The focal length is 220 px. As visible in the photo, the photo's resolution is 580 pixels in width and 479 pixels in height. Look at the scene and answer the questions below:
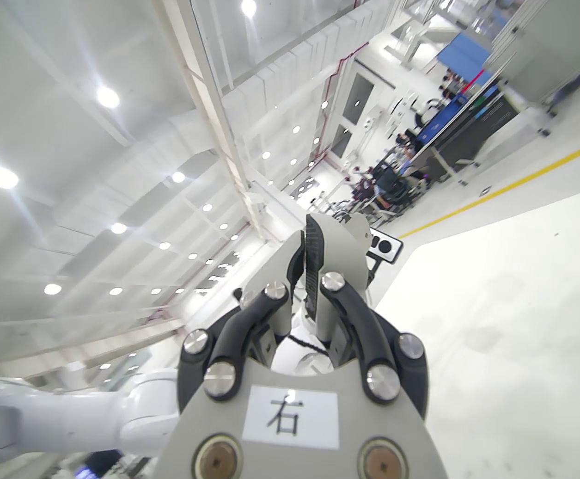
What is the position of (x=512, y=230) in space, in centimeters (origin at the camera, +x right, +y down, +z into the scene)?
(39.5, -1.5, 36.7)

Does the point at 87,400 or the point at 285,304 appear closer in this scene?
the point at 285,304

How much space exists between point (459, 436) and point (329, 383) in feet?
0.977

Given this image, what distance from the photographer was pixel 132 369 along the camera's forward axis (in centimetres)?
556.6

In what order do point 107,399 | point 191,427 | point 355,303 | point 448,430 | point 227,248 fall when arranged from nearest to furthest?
point 191,427 → point 355,303 → point 448,430 → point 107,399 → point 227,248

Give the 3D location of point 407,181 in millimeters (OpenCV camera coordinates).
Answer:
(2314, -1156, 4216)

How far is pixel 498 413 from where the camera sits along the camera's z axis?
210 millimetres

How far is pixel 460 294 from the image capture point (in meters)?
0.387

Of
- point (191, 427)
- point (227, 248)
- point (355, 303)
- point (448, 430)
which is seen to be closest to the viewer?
point (191, 427)

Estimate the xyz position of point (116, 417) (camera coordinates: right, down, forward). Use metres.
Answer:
(-0.275, 0.284, 0.330)

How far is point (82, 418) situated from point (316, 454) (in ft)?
1.485

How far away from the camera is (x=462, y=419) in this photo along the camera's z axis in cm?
24.1

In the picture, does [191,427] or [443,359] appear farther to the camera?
[443,359]

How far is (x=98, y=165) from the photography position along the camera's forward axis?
276.4cm

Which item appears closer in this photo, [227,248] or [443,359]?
[443,359]

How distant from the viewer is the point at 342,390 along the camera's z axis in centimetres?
6.6

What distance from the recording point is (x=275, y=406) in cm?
6.3

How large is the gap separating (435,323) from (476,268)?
0.125 metres

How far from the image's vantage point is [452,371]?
300mm

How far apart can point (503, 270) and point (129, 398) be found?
2.122ft

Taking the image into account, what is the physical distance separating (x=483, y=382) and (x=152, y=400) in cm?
47.8

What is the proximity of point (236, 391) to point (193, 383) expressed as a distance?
1.6cm

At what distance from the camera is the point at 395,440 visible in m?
0.055
